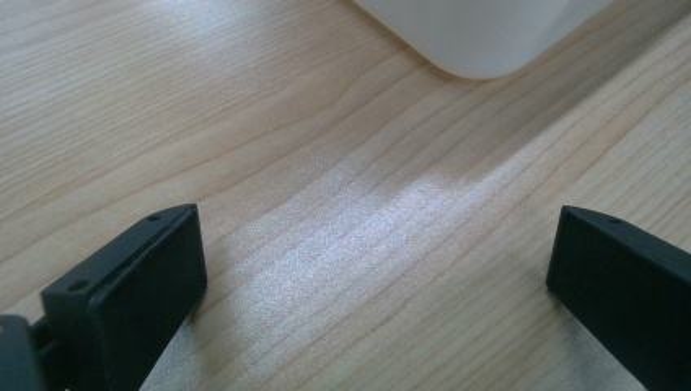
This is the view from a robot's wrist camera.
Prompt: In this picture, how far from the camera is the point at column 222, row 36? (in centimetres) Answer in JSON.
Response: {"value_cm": 14.4}

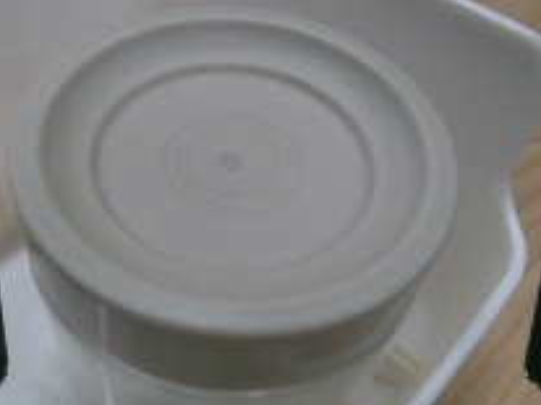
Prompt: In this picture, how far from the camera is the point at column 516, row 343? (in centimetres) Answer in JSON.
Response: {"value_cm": 18.7}

